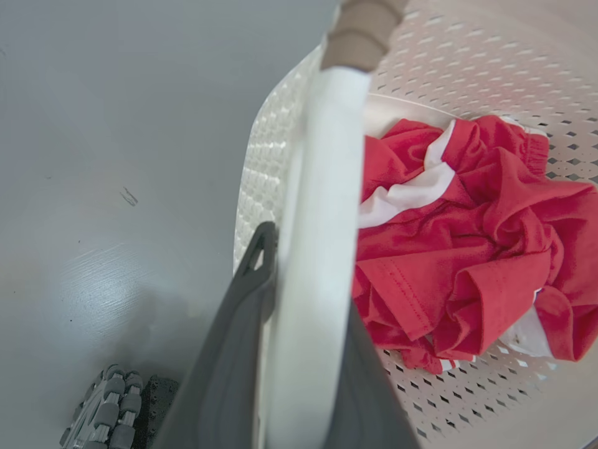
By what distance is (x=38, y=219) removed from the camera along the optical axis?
0.543ft

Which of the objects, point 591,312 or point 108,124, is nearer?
point 108,124

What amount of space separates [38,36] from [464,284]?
307mm

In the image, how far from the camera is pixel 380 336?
0.749 feet

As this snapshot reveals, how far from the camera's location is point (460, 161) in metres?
0.206

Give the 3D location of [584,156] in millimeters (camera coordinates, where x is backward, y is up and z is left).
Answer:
(-215, 47, -197)

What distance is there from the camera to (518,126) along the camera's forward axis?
0.219 metres

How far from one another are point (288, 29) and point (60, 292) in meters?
0.216

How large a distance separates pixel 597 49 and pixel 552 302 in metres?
0.149

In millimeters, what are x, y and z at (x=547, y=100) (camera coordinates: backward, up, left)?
(-194, 77, -155)

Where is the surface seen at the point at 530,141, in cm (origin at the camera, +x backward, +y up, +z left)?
(-21.8, 5.8, -16.1)

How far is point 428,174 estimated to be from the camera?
0.627 feet

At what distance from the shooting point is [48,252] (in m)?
0.166

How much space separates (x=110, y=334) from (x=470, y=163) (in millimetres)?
259

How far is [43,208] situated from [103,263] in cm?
4.7

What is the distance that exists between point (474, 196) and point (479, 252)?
0.130ft

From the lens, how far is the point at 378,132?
8.78 inches

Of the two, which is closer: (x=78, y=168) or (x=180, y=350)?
(x=78, y=168)

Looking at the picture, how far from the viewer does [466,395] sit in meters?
0.222

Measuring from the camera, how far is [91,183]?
0.543ft

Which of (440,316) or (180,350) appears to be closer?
(440,316)
